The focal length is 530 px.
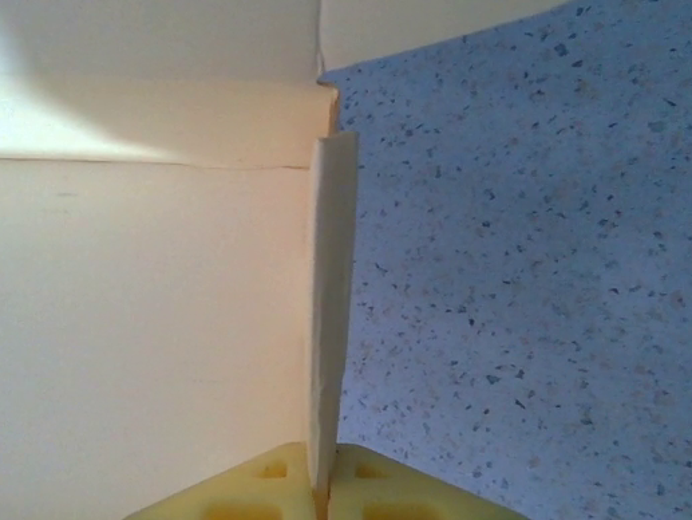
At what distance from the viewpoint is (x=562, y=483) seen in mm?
172

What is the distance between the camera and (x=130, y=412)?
0.108 metres

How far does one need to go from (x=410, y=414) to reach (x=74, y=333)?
0.134m

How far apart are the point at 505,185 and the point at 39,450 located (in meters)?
0.161

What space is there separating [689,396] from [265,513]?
14.0 centimetres

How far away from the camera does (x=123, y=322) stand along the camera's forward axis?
0.353ft

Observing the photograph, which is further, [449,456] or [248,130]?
[449,456]

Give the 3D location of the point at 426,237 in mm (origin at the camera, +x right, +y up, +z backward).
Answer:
(30, 8, -203)

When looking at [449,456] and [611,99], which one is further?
[449,456]

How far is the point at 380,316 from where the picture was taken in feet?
0.696

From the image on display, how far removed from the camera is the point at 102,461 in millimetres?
107

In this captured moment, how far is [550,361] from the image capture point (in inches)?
6.95

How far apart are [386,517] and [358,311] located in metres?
0.148

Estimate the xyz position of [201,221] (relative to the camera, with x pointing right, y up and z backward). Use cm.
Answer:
(-3.0, 0.8, -10.9)

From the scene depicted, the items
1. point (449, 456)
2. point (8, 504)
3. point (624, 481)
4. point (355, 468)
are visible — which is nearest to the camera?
point (355, 468)

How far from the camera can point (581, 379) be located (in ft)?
0.562

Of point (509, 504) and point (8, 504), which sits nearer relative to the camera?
point (8, 504)

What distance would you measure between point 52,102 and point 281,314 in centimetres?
5.9

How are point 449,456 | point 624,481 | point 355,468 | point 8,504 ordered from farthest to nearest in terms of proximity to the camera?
point 449,456 → point 624,481 → point 8,504 → point 355,468

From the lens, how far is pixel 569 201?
0.578 feet

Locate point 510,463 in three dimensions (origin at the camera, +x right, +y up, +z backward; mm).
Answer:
(57, -70, -182)

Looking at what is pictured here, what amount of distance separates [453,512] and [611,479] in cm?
12.5

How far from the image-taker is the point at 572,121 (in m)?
0.177
